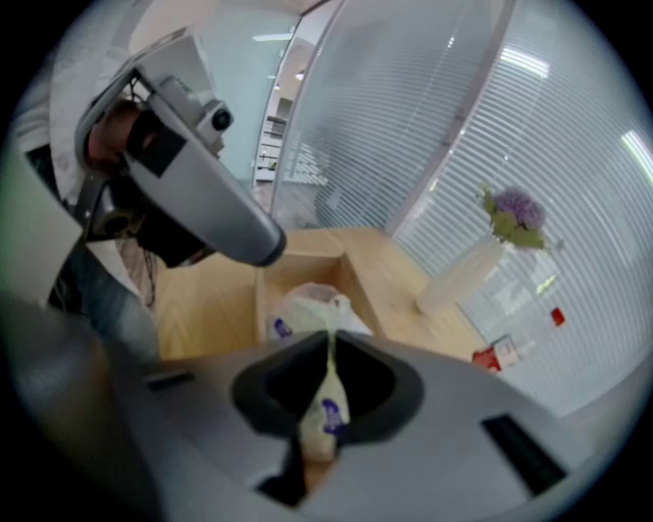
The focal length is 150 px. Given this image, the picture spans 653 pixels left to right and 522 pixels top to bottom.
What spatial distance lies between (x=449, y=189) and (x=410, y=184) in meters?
0.129

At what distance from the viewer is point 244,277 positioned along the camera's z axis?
21.2 centimetres

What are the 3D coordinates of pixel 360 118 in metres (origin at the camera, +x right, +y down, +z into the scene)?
(0.139, -0.599, 0.522)

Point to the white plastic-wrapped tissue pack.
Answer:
(303, 306)

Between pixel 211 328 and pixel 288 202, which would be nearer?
pixel 211 328

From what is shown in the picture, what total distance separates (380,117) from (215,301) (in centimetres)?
75.6

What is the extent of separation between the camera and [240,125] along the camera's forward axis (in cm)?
125.5

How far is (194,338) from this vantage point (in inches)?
5.01

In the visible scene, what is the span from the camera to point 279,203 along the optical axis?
124.7 centimetres

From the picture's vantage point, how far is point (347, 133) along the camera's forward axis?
23.30 inches

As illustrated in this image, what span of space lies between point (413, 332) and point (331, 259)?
22.1 cm

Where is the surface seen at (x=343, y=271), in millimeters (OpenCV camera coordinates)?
(20, 20, 207)

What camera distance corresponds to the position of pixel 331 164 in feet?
2.335

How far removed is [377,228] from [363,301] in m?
0.445

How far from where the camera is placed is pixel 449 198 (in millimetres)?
378

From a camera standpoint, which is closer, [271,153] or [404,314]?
[404,314]

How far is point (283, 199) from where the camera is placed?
3.872 feet

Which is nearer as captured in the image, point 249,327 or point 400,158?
point 249,327
